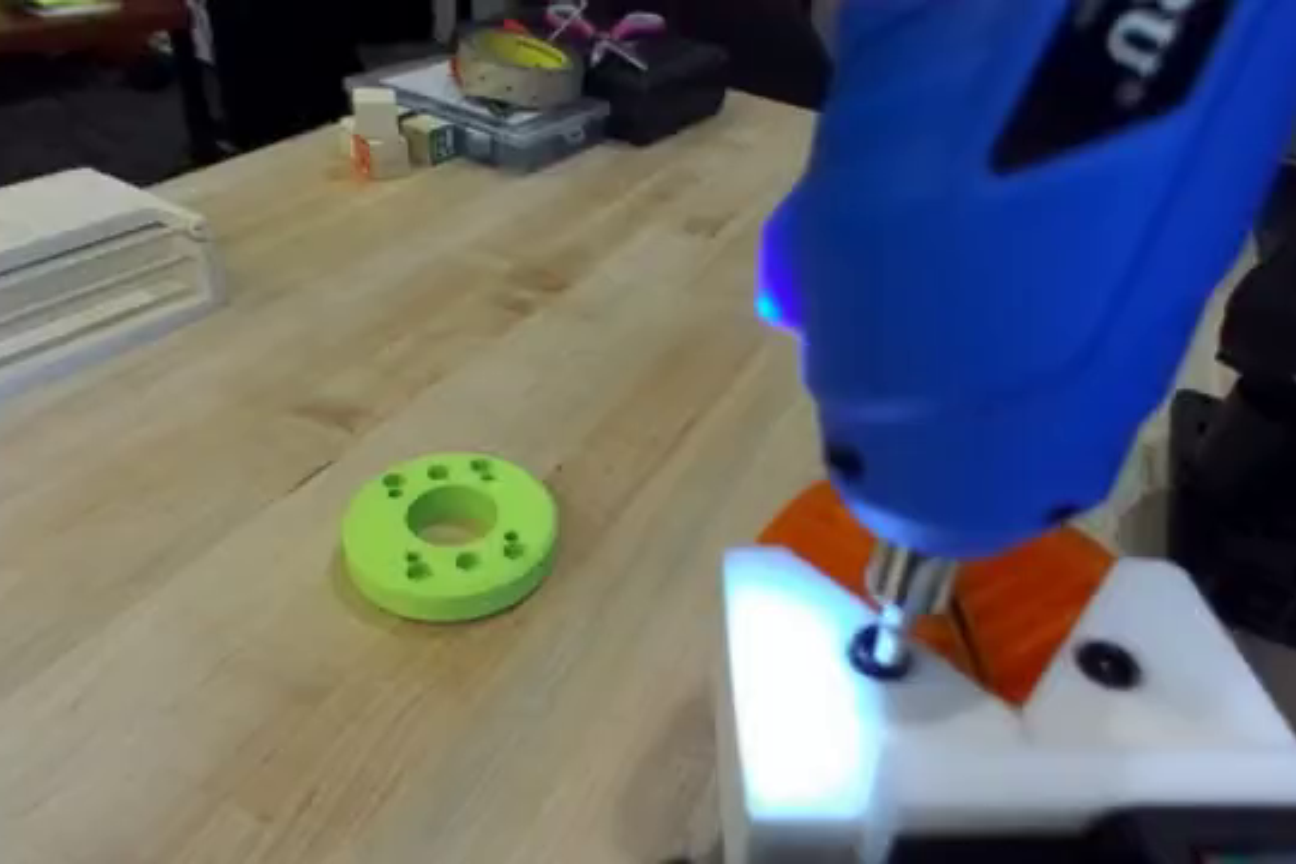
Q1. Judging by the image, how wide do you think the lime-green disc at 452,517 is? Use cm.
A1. Roughly 8.6cm.

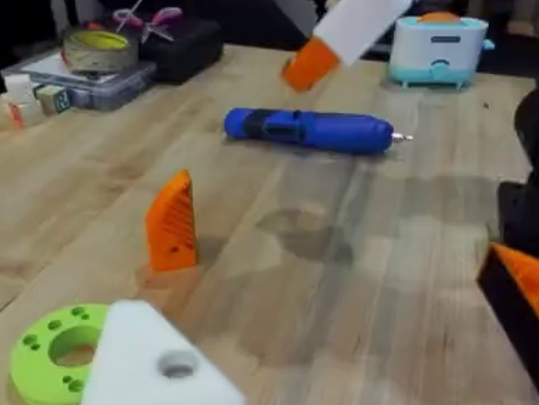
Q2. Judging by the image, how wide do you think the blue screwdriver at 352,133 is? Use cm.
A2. Roughly 4.0cm.

